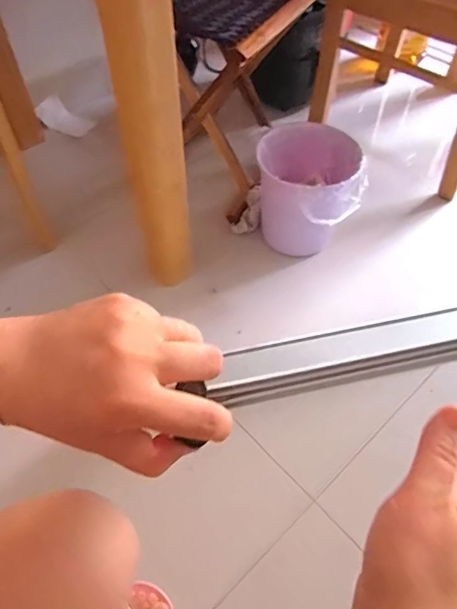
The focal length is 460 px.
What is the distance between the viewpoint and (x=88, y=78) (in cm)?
132.1

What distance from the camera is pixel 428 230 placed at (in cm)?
109.3

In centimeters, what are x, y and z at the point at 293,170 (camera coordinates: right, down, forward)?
(14.0, -29.1, 101.1)

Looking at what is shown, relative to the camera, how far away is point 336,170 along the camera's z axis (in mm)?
1026

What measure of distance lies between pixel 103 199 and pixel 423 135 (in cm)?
103.2

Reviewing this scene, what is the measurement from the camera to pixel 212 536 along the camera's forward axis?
73.3cm

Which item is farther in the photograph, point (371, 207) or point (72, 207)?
point (72, 207)

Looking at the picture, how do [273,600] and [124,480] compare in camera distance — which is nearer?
[273,600]

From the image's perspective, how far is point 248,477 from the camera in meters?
0.77

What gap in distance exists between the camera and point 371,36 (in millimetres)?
1651

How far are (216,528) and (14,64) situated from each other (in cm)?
122.3

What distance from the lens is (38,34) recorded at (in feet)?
3.91

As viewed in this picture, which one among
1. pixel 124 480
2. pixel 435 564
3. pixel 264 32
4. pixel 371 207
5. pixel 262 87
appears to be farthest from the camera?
pixel 262 87

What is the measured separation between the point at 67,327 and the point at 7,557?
0.480 feet

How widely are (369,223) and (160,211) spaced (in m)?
0.52

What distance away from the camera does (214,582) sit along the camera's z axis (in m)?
0.70

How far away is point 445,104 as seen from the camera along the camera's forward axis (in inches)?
56.94

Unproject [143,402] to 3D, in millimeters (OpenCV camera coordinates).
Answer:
(-39, 45, 213)

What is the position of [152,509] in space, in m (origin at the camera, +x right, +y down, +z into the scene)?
(-0.122, 0.329, 0.744)

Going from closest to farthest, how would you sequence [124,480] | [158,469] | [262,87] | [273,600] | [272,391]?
[158,469], [272,391], [273,600], [124,480], [262,87]

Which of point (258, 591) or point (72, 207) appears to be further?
point (72, 207)

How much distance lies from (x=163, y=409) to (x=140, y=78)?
0.58 meters

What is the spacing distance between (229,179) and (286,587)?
88.2 cm
